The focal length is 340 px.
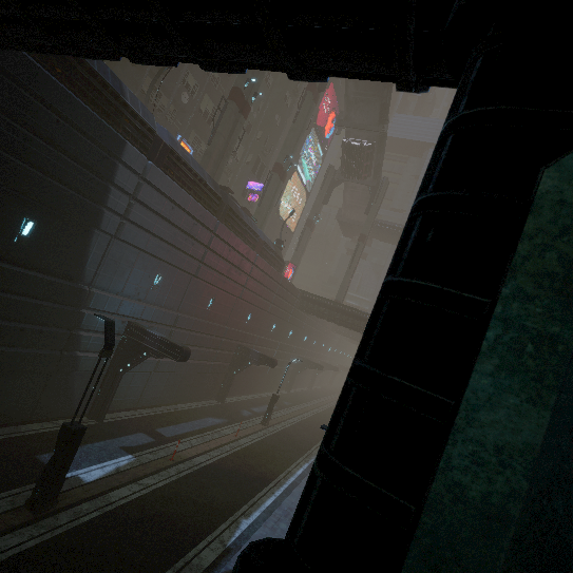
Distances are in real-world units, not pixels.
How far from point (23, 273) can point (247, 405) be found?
69.9ft

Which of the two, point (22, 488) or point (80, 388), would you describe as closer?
point (22, 488)

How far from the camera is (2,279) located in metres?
11.0

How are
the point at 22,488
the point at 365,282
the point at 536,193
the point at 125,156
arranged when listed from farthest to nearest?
the point at 365,282 → the point at 125,156 → the point at 22,488 → the point at 536,193

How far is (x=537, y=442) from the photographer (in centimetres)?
68

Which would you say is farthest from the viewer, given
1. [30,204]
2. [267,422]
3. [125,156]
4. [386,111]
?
[386,111]

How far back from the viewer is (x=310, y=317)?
4371 cm

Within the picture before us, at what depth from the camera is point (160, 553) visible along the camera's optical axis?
9.37 m

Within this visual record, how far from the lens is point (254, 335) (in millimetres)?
30073

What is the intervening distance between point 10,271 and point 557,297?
14257mm

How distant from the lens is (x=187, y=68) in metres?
28.1

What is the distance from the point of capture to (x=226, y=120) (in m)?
24.9

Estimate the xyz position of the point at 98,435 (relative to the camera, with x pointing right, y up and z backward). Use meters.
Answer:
(-8.29, -6.58, -14.52)

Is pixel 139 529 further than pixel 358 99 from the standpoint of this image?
No

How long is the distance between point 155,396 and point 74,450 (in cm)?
1100

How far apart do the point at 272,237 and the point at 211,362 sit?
93.2 ft

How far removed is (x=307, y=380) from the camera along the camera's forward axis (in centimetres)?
5393

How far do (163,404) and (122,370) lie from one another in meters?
6.44

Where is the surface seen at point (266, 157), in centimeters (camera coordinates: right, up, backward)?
(-241, 1514, -4098)

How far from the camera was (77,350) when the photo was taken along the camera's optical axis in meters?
14.3

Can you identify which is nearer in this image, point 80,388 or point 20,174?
point 20,174

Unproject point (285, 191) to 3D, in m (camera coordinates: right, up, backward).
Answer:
(-0.19, 13.34, -48.76)

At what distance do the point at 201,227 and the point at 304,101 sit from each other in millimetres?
22408
